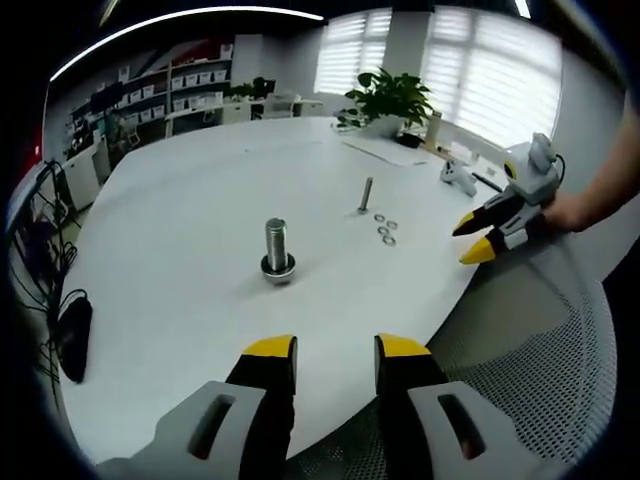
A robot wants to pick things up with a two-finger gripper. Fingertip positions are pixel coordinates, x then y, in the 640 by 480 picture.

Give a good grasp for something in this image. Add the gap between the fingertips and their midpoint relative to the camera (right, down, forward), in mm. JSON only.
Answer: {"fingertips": [[247, 254], [306, 245]], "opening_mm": 59, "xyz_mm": [-53, 6, 199]}

